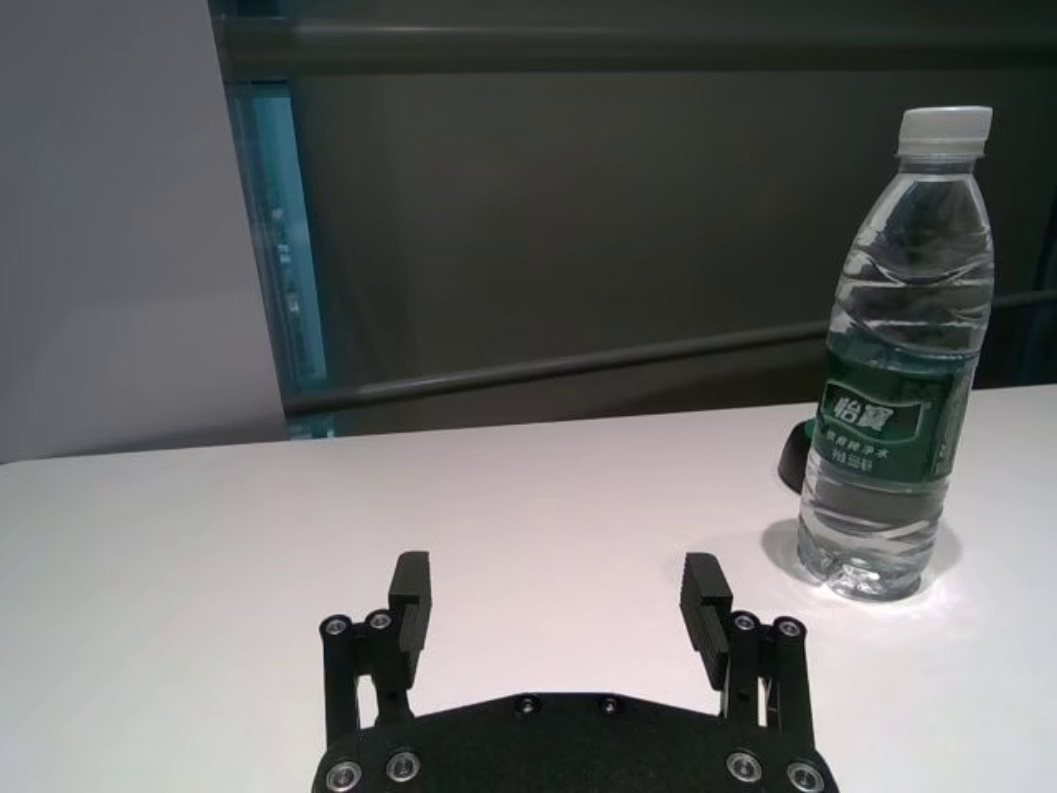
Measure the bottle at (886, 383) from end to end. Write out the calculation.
True size ≈ 23.2 cm
Opposite edges: (837, 593), (952, 107)
Size in pixels = sqrt((952 - 837)^2 + (593 - 107)^2) = 499 px
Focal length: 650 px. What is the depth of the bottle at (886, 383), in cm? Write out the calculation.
Distance from the camera = focal length * true size / size in pixels = 650 * 23.2 / 499 = 30.2 cm
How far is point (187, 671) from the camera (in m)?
0.296
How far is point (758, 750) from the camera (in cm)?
9.4
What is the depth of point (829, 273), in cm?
109.7
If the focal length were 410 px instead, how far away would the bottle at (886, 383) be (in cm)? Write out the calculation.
Distance from the camera = focal length * true size / size in pixels = 410 * 23.2 / 499 = 19.1 cm
